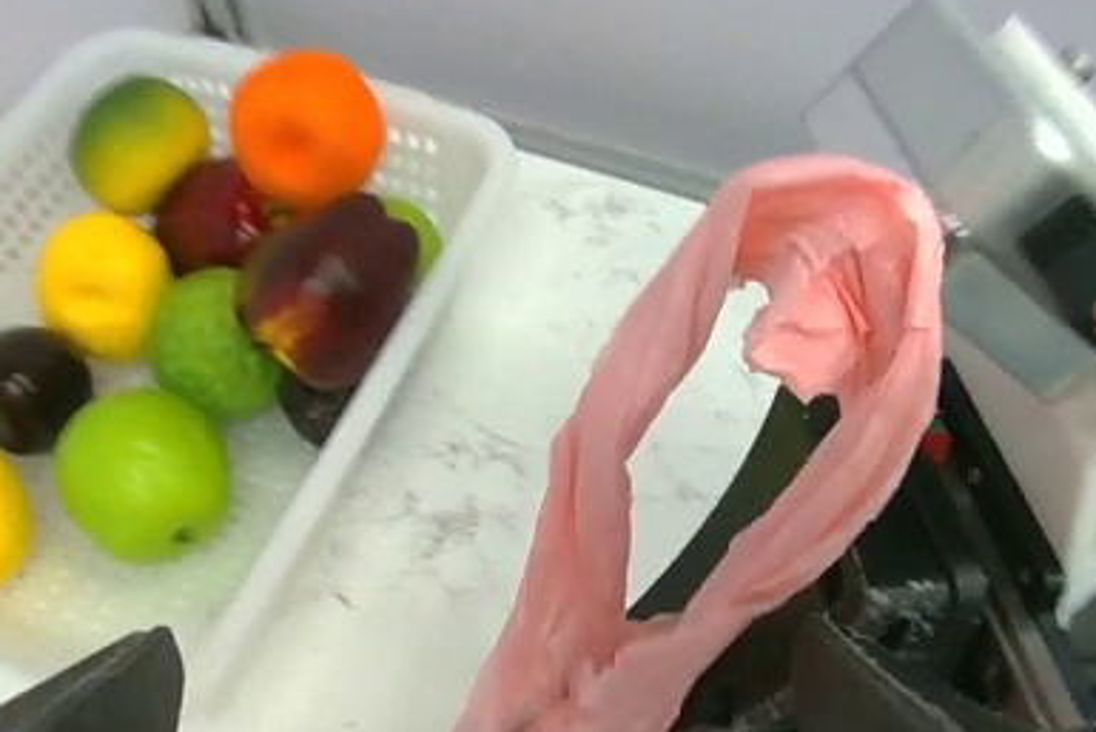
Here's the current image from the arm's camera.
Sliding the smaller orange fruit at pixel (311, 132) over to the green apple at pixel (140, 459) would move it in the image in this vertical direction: down.
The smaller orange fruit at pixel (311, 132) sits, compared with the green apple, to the right in the photo.
